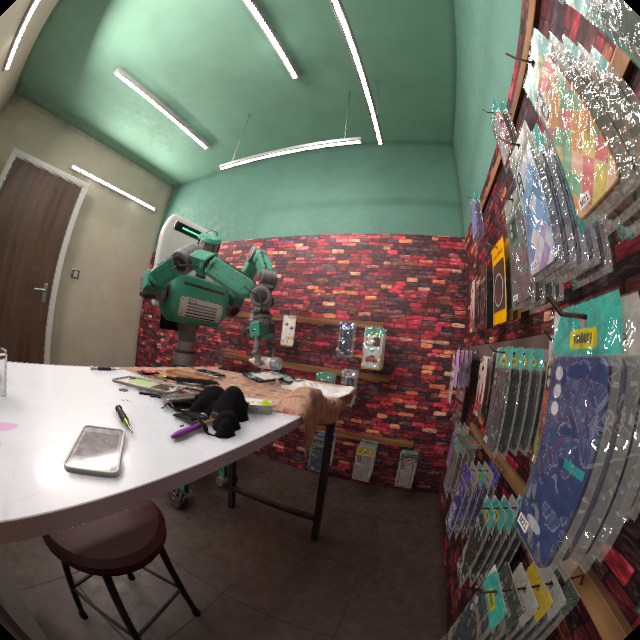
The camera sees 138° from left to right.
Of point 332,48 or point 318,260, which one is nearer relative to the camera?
point 332,48

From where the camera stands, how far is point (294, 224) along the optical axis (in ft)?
6.519

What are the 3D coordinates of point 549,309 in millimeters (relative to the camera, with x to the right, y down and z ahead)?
(532, -24, 455)

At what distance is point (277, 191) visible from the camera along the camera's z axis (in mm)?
2096

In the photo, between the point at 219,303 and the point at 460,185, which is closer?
the point at 219,303

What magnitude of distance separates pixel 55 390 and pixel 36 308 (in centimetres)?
208.1

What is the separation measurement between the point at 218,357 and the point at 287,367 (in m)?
0.652

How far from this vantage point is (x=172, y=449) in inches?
10.61

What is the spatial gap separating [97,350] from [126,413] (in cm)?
257.4

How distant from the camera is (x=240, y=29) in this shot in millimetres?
817

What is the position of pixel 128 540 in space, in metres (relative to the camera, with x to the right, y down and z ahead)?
(-0.375, 0.432, 0.293)

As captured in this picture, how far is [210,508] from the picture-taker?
1.038 meters

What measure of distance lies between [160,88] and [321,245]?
182.7 centimetres

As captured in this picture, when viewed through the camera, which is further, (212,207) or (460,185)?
(212,207)

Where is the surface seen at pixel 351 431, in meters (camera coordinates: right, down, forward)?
(0.207, 0.734, 1.640)

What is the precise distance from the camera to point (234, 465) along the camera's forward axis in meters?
1.118

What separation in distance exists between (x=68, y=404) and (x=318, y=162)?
2.310 metres

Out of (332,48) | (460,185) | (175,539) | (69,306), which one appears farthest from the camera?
(69,306)

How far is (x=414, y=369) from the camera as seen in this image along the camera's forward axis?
156.4 centimetres

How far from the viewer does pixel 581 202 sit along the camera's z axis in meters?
0.138

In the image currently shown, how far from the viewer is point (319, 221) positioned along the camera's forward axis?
1.917m

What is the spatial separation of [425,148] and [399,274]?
1120 mm

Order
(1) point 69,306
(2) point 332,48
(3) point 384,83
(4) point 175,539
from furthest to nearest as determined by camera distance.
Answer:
(1) point 69,306, (3) point 384,83, (2) point 332,48, (4) point 175,539
